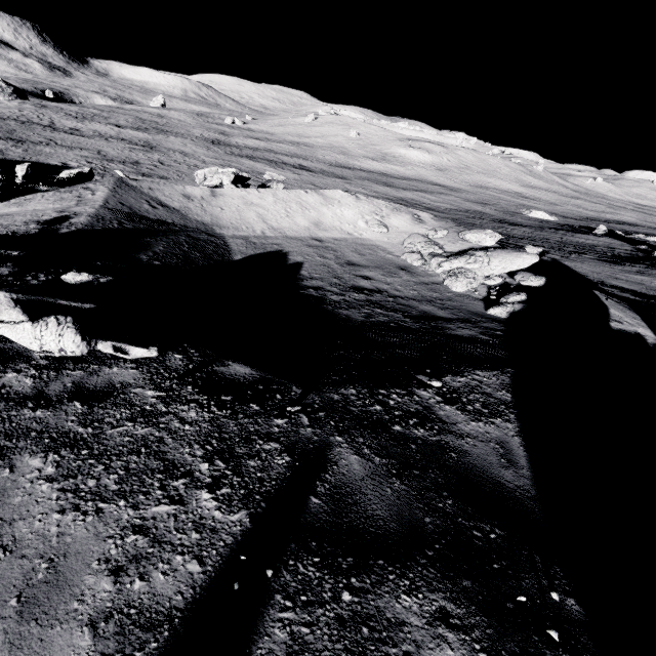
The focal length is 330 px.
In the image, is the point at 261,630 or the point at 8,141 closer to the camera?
the point at 261,630

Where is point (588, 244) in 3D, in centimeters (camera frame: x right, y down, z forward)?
(2796, -895, 3516)

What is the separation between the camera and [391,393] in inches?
168

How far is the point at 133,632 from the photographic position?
1.87 m

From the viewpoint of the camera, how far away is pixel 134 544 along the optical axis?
90.0 inches

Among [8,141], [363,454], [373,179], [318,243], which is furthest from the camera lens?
[373,179]

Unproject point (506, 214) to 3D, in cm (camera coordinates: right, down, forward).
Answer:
(3136, -1986, 5750)

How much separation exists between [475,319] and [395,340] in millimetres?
2820

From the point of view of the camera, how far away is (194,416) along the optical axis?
11.4 ft

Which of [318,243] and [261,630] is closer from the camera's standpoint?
[261,630]

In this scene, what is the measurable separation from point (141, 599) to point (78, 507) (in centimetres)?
94

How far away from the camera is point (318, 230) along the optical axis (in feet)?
46.2

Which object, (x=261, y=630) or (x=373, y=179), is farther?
(x=373, y=179)

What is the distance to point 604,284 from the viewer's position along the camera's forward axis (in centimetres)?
1925

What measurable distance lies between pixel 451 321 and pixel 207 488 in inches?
248

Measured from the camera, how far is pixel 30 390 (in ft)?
11.6

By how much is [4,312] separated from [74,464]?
2.21 meters

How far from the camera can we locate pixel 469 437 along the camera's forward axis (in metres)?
3.81

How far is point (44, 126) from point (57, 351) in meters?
73.6

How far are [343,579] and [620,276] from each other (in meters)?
28.4

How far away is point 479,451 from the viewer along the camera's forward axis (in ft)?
11.9

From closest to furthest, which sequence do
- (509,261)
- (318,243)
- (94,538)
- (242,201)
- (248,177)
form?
(94,538), (509,261), (318,243), (242,201), (248,177)

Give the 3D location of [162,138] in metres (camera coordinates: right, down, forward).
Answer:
(-32.71, -37.37, 64.81)
